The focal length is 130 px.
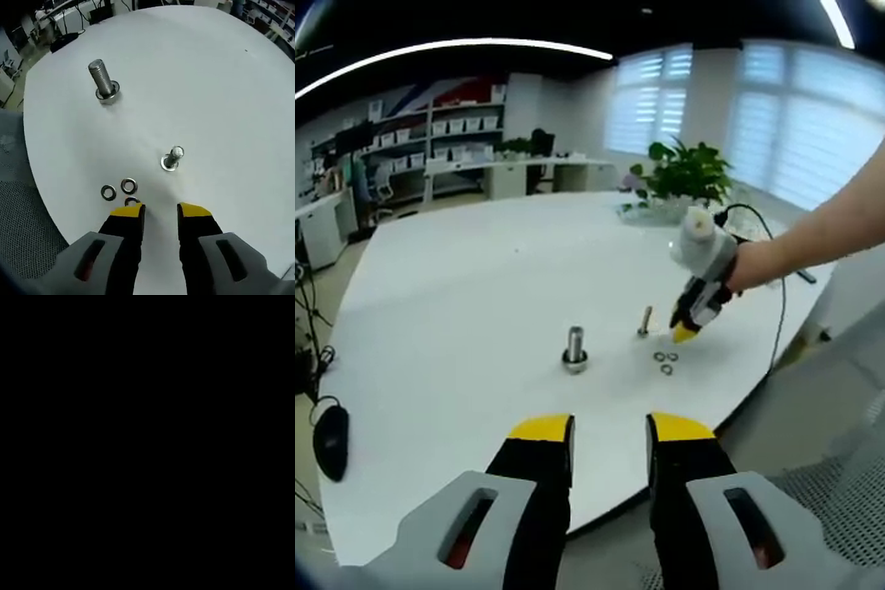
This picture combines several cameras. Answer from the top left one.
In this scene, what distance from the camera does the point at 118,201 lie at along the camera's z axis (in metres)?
0.139

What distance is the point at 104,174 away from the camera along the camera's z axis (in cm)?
14.8

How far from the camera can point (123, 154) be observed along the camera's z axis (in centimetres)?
15.4

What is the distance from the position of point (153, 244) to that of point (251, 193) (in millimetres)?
146

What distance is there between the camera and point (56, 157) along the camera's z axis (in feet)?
0.520

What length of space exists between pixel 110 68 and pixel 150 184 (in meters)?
0.208

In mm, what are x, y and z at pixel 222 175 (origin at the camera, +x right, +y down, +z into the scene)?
(92, 35, 139)

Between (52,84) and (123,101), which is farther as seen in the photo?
(52,84)

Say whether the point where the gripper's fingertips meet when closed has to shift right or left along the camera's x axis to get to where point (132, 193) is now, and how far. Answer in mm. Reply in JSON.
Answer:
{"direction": "left", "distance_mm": 36}

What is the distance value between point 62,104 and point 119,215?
206 mm

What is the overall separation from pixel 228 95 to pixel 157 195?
0.187 metres

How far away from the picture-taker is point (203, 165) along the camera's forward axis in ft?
0.474

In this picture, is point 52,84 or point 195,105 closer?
point 195,105

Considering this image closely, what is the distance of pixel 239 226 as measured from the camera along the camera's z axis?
0.117 meters

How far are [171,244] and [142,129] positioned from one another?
147mm

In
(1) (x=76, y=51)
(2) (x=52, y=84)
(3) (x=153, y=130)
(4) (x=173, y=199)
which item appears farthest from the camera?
(1) (x=76, y=51)

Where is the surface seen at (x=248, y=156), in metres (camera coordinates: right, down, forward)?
(0.142, 0.013, 0.143)

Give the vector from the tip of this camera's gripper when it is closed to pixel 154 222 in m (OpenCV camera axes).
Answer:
(-0.012, 0.030, 0.003)

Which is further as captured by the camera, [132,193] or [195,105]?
[195,105]

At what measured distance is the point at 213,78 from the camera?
0.182m

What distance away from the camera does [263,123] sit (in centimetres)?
15.5

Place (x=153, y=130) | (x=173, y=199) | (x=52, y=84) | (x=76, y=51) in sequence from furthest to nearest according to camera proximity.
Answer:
(x=76, y=51)
(x=52, y=84)
(x=153, y=130)
(x=173, y=199)

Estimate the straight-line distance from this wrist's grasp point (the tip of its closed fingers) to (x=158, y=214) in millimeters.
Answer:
23

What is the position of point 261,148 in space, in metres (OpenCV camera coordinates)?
(0.176, 0.002, 0.144)

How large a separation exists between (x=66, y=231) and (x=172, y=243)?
0.146 m

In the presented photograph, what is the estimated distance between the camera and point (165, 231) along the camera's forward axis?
126 millimetres

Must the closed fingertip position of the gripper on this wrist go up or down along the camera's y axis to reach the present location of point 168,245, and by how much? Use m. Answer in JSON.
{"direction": "down", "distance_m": 0.061}
